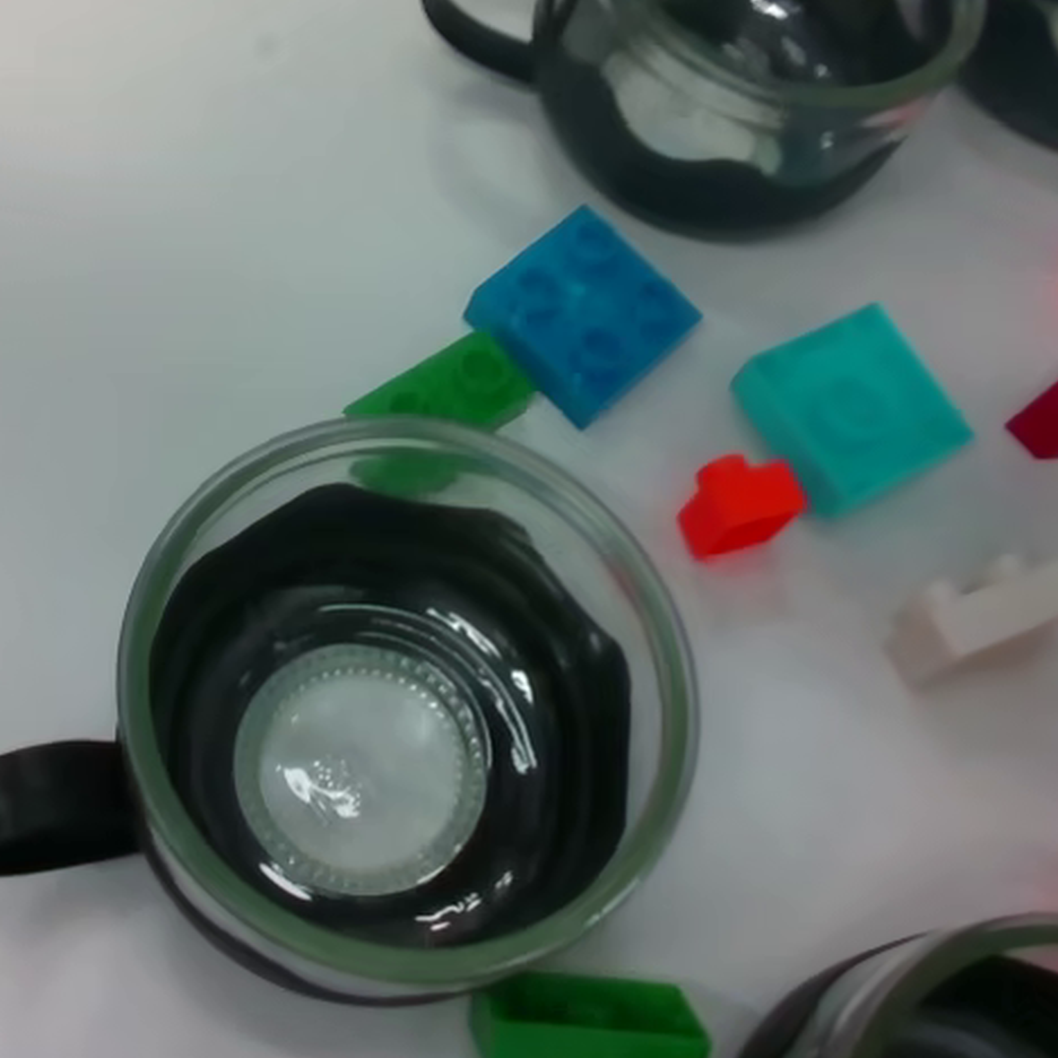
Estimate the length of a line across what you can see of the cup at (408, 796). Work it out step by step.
Actual size ≈ 7.3 cm
Endpoints: (143, 569), (574, 938)
Size in pixels = √((574 - 143)² + (938 - 569)²) = 567 px
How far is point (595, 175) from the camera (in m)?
0.268
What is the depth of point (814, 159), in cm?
24.8
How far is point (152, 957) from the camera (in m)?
0.202
